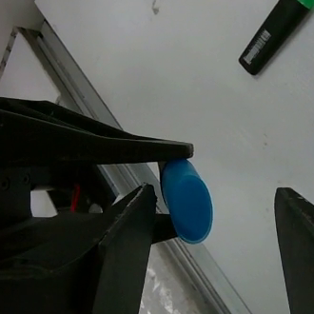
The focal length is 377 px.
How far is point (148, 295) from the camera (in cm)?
42.3
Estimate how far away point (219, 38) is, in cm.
37.1
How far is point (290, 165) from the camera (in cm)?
31.6
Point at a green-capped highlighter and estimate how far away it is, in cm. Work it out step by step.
Location: (286, 14)
Edge pixels: (273, 8), (296, 26)
Apparent span = sqrt((296 - 273)^2 + (26 - 8)^2) = 29 px
Physical span ≈ 2.5 cm
Distance from the camera = focal length * physical span / apparent span = 377 * 2.5 / 29 = 32.5 cm
